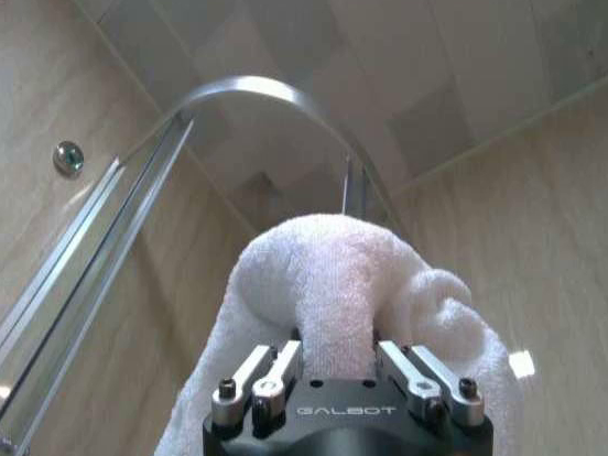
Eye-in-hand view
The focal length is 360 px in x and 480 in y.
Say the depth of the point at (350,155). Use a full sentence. The estimated depth of the point at (350,155) from the camera is 1.25m.
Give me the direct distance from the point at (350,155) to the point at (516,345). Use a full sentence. Taking depth into account, the point at (350,155) and the point at (516,345) are 0.69m apart.
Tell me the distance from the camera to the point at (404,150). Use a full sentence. As far as I can tell, the point at (404,150) is 1.63m from the camera.
